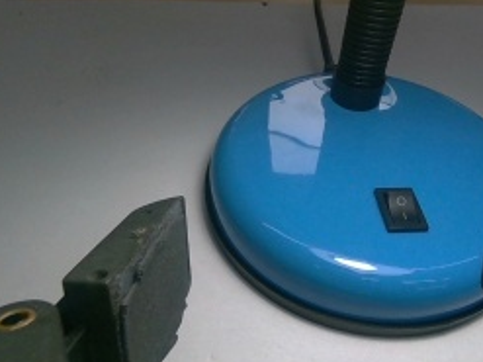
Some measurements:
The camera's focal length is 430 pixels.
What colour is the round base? bright blue
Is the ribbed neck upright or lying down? upright
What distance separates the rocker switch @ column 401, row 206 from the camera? About 6.2 inches.
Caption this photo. A dark gripper finger near the glossy blue base of a lamp-like object on a pale surface.
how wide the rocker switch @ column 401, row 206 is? I'd put it at 0.6 inches.
